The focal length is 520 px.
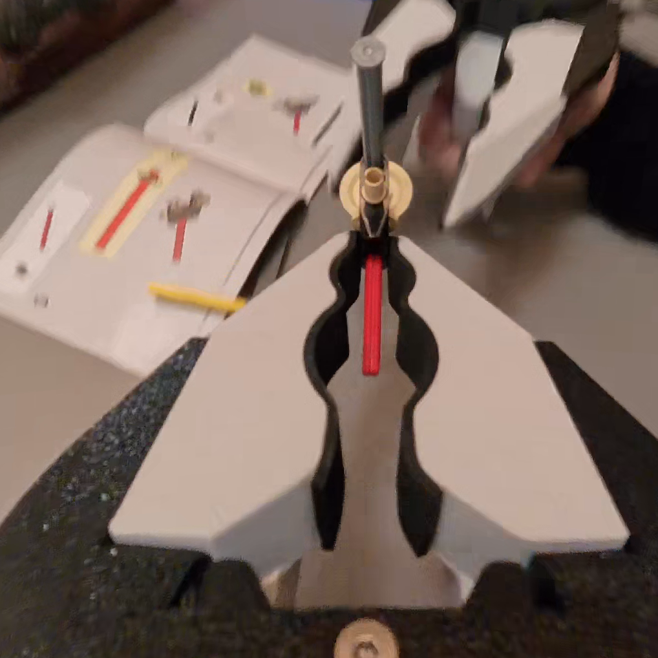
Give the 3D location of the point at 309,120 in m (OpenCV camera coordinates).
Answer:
(-0.011, -0.135, 0.327)

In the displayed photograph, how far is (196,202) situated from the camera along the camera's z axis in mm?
248

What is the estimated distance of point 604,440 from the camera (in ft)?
0.247

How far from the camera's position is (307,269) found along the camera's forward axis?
0.117m

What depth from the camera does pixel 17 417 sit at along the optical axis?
0.671ft

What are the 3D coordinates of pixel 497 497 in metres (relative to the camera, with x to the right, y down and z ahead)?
(0.023, 0.022, 0.069)

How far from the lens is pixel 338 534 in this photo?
19.3cm

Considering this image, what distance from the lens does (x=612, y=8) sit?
0.628 feet

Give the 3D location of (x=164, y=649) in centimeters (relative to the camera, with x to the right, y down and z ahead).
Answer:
(-1.5, 3.1, 5.4)

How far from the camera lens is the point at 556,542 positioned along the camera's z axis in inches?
2.50

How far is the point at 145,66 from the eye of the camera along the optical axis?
336 millimetres

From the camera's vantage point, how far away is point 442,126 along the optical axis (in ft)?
0.799
